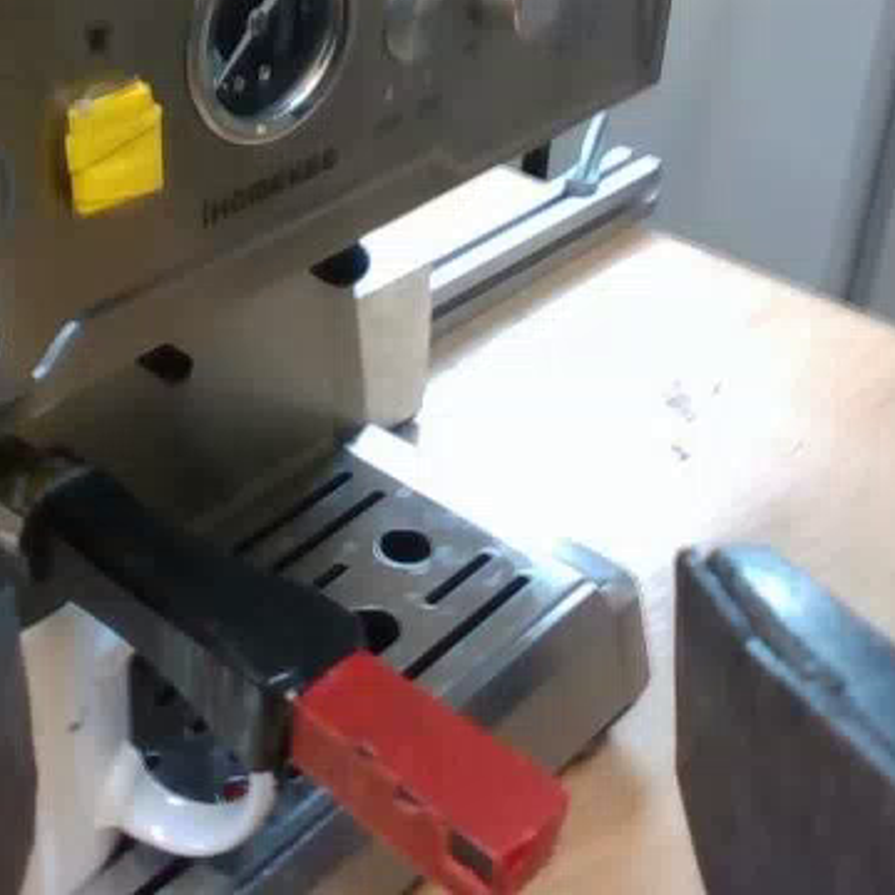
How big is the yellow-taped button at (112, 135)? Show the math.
Actual size ≈ 2.1 cm
Endpoints: (105, 87), (124, 205)
Size in the image = sqrt((124 - 105)^2 + (205 - 87)^2) = 120 px
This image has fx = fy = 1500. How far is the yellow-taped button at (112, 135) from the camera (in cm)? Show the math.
Depth = focal length * actual size / size in the image = 1500 * 2.1 / 120 = 26.2 cm
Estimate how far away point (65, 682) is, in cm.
35.2
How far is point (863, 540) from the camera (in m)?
0.601
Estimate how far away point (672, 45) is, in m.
1.454
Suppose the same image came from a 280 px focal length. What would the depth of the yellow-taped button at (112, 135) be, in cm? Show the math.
Depth = focal length * actual size / size in the image = 280 * 2.1 / 120 = 4.9 cm
